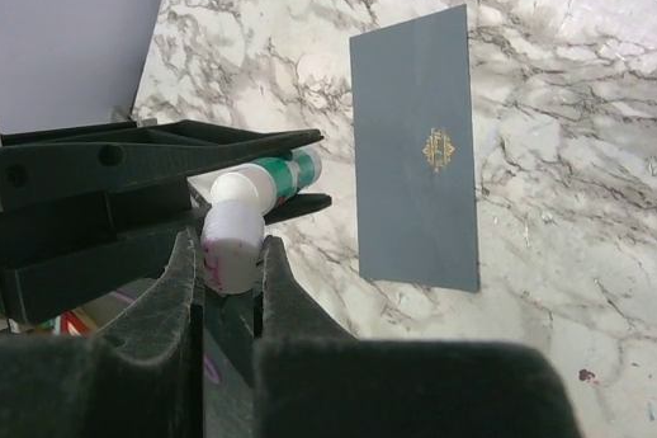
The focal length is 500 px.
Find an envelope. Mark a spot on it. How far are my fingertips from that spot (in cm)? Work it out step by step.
Where the fingertips would meet: pixel (243, 245), depth ≈ 14.9 cm
Envelope: pixel (420, 151), depth ≈ 41.0 cm
Forward = object depth - fingertip depth = 41.0 - 14.9 = 26.1 cm
Right of the fingertips ≈ 13.6 cm
Down from the fingertips ≈ -4.3 cm
Straight-line distance = √(forward² + right² + down²) = √(26.1² + 13.6² + (-4.3)²) = 29.7 cm
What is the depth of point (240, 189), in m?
0.161
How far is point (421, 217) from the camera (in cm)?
41.1
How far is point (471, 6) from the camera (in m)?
0.376
